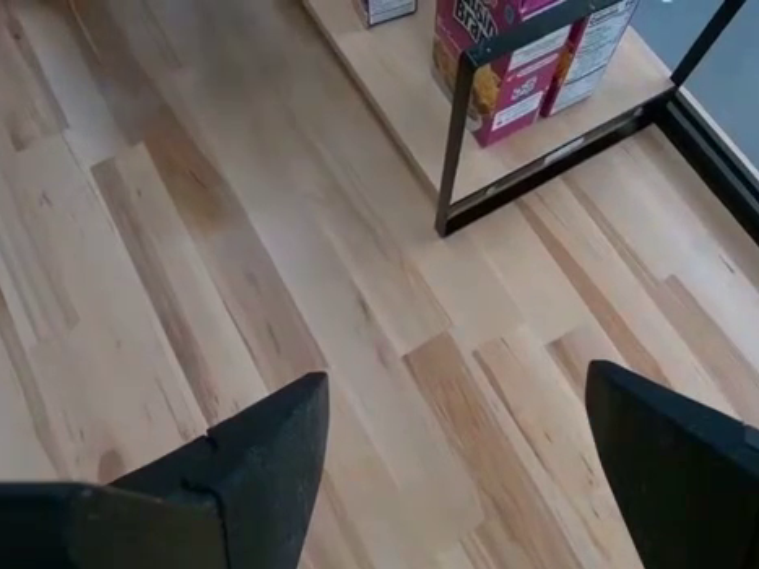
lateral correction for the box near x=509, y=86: right
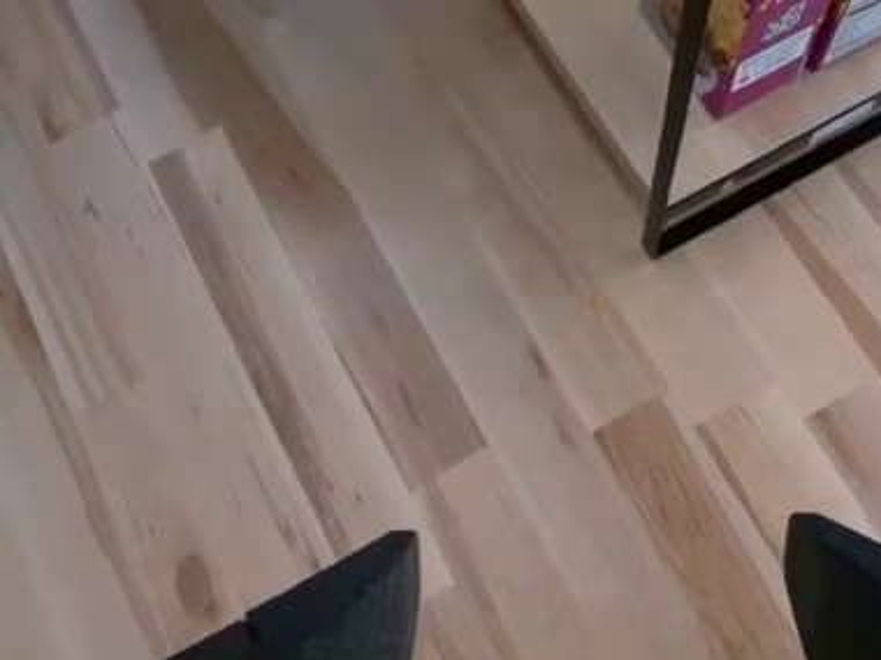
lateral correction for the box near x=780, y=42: right
